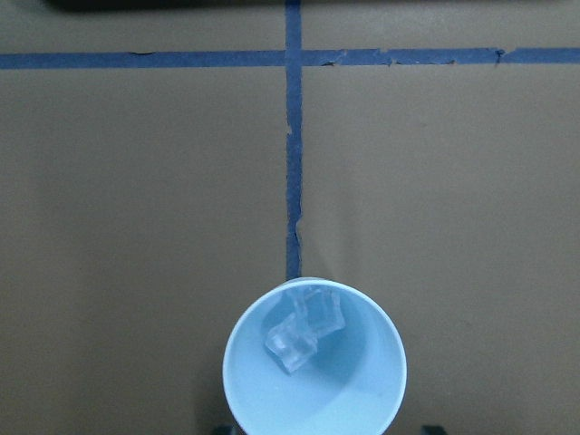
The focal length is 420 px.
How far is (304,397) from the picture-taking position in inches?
8.85

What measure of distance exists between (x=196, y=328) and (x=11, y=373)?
119 millimetres

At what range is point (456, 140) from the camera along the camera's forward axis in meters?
0.256

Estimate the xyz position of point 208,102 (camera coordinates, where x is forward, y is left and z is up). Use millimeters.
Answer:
(258, 51, 70)

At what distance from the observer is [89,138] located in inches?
10.21

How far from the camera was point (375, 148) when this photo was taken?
25.6 cm

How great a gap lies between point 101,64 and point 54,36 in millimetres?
34

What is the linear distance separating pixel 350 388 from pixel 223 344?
8.3cm

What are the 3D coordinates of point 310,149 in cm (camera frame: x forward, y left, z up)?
(25.7, -1.2, 4.1)

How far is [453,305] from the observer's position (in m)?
0.255

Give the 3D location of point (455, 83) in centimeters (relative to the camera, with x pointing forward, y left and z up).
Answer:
(25.6, -10.0, 8.1)

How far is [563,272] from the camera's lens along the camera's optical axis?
0.834ft

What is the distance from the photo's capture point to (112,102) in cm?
25.9

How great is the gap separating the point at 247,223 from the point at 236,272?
0.031m

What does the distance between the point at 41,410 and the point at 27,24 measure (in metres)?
0.241

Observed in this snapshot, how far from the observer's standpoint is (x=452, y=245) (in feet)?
0.838

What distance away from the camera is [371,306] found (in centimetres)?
17.9

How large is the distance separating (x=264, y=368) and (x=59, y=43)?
23.2 centimetres
